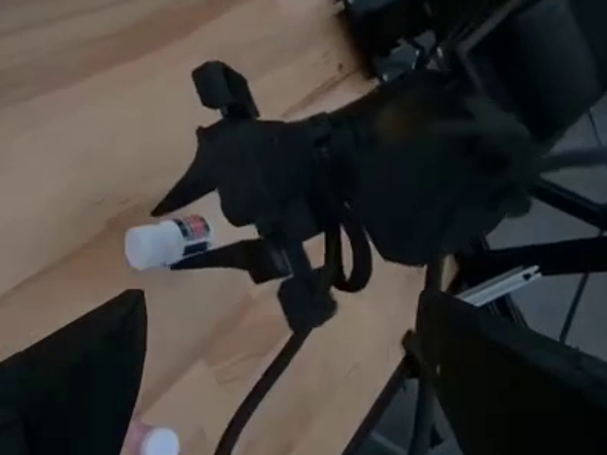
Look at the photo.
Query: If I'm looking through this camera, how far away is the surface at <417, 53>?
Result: 26.2in.
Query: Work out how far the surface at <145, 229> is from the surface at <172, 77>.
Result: 6.9in.
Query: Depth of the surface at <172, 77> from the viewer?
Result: 17.6in.
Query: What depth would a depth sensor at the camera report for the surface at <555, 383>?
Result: 2.8in.
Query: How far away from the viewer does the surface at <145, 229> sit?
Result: 13.4in.
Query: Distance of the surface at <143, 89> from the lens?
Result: 16.7in.
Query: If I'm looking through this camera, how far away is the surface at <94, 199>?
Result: 14.8in.
